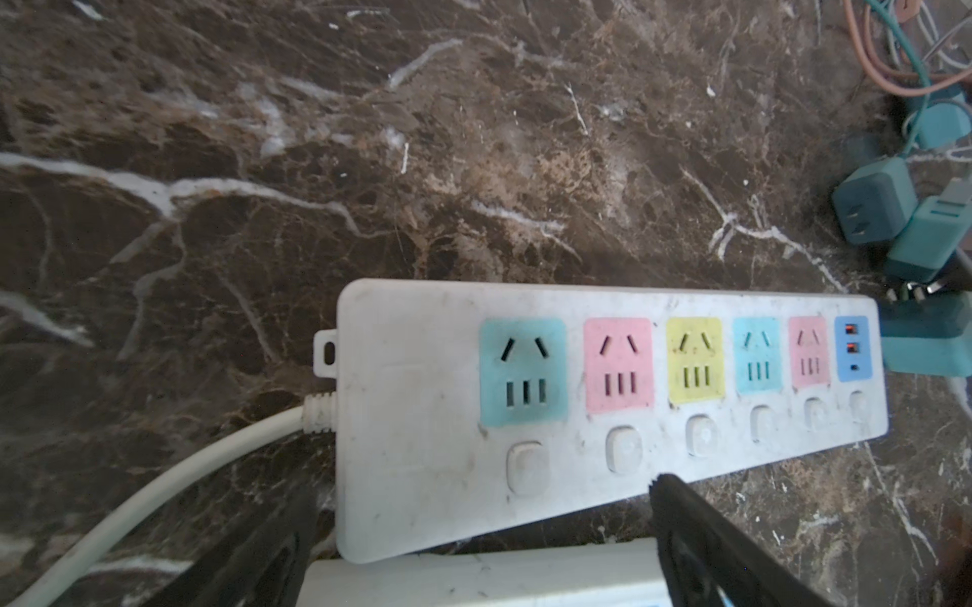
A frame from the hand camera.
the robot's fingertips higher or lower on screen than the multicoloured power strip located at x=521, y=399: Lower
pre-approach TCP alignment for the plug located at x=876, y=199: Right by 26.5 centimeters, then up by 4.5 centimeters
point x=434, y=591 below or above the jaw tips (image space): Below
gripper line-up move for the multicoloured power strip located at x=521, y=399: Right by 1.5 centimeters, then up by 0.7 centimeters
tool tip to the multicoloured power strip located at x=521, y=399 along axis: 3.1 centimeters
